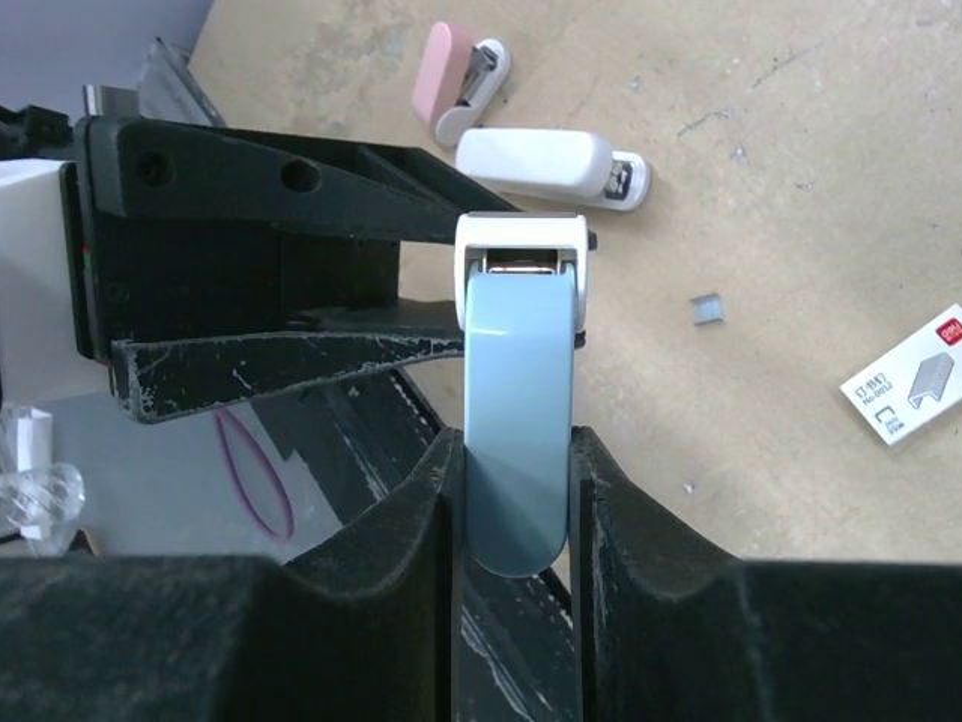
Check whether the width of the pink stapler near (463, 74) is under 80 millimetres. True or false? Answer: True.
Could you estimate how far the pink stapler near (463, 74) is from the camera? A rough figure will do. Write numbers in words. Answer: Three hundred seventy-three millimetres.
